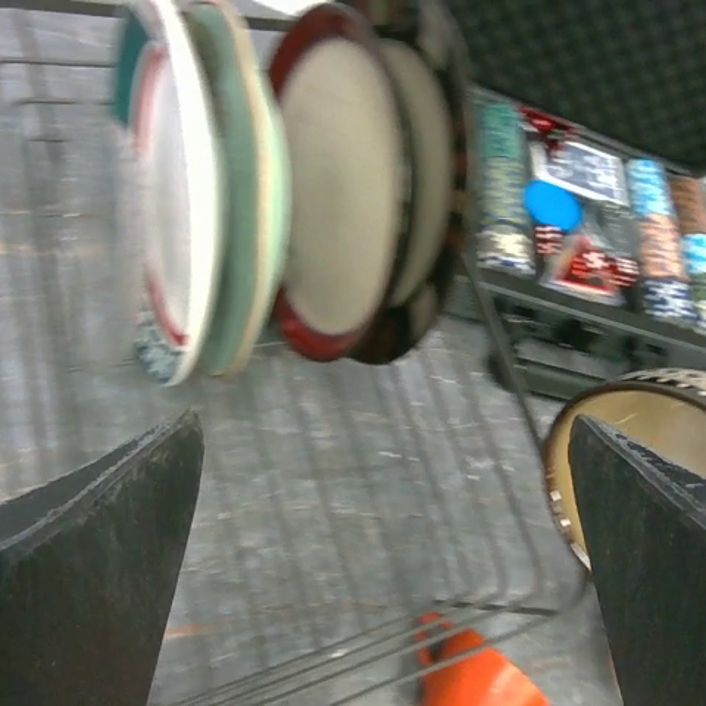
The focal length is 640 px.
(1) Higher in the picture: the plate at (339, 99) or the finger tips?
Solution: The plate at (339, 99) is higher in the picture.
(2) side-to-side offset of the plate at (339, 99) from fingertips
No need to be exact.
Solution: From here, 3 centimeters left.
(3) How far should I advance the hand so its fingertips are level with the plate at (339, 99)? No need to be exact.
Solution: About 26 centimeters along the axis.
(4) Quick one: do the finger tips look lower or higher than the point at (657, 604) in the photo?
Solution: The finger tips are higher in the photo.
